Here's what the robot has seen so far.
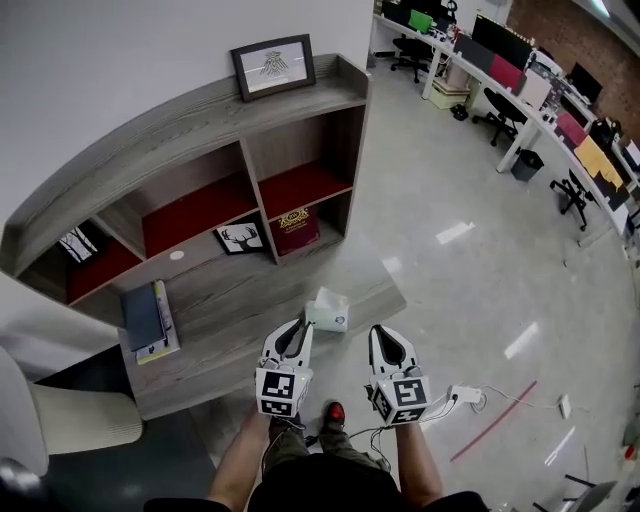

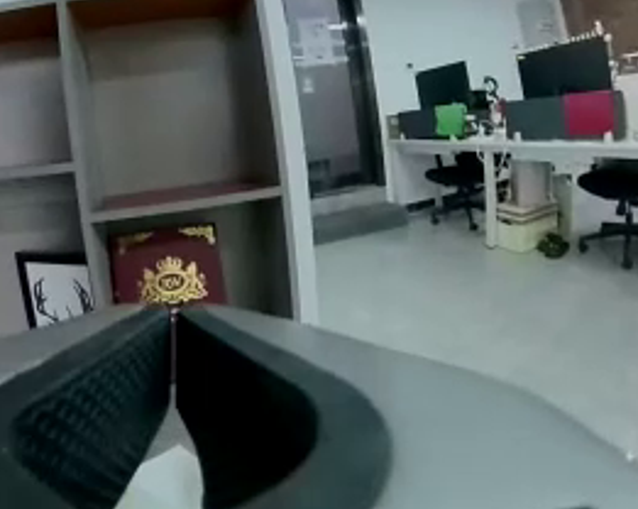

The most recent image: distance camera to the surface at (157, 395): 0.11 meters.
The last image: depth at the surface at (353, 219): 3.52 meters.
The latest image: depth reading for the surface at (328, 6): 3.11 meters.
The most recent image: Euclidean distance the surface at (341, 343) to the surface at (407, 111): 3.50 meters.
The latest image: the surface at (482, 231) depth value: 3.22 meters.
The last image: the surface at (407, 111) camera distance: 3.26 meters.
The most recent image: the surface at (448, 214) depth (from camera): 3.75 meters.
